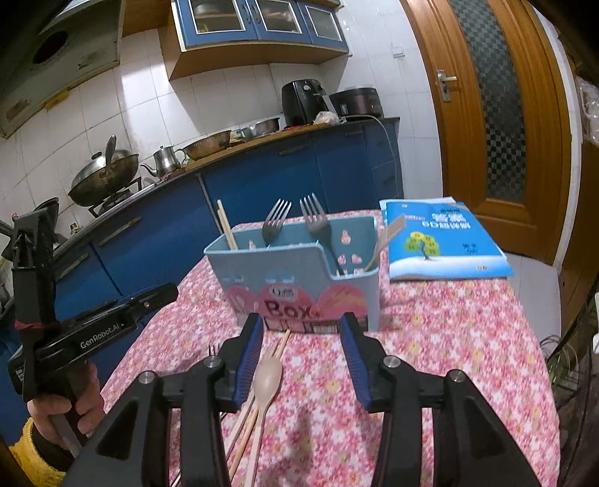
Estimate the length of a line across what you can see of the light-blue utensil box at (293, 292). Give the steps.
Real size ≈ 12.6 cm
Opposite edges: (290, 223), (295, 331)
Size in pixels = √((295 - 290)² + (331 - 223)²) = 108 px
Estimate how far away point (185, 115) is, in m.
0.884
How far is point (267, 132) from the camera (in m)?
0.987
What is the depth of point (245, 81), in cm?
100.8
